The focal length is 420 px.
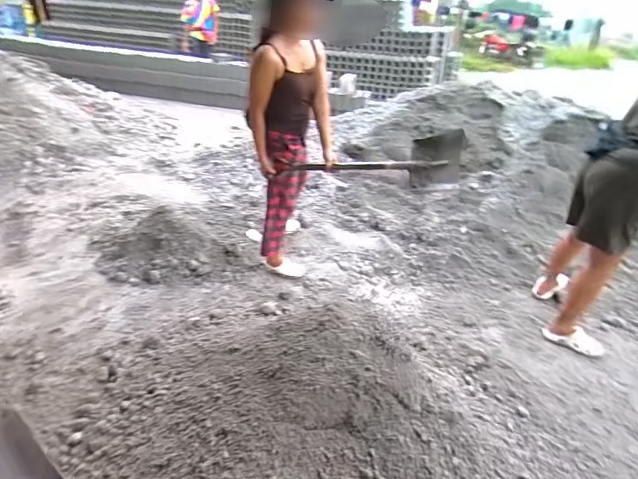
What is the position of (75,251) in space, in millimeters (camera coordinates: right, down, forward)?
(-1316, 63, 2252)

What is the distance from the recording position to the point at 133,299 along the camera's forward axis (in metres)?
1.934

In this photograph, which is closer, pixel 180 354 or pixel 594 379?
pixel 180 354

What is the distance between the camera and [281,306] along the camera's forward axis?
6.603 ft

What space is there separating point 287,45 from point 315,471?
5.194ft

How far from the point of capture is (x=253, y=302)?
2.040 m

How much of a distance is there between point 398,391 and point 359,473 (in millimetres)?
228

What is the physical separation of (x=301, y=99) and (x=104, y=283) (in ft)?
4.258

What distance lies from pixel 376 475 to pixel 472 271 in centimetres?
157.9

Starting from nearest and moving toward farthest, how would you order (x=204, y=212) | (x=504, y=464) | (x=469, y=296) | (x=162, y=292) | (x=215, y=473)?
(x=215, y=473) → (x=504, y=464) → (x=162, y=292) → (x=469, y=296) → (x=204, y=212)

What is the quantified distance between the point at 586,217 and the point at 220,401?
1.591m

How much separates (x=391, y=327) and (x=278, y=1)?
159.0 cm

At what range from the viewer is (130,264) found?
7.038ft

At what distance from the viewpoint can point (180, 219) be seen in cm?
237.3

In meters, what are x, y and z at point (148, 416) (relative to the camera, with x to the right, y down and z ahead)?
(-0.542, 0.562, 1.319)

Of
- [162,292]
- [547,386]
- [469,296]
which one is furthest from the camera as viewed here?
[469,296]

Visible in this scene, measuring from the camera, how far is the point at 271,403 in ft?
3.628

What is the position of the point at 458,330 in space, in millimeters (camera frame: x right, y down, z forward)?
(677, 439, 2019)

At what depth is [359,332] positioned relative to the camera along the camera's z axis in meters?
1.218

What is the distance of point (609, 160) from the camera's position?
156.9 cm

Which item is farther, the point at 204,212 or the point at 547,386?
the point at 204,212

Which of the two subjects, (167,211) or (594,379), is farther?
(167,211)

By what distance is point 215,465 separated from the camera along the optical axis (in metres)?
1.039
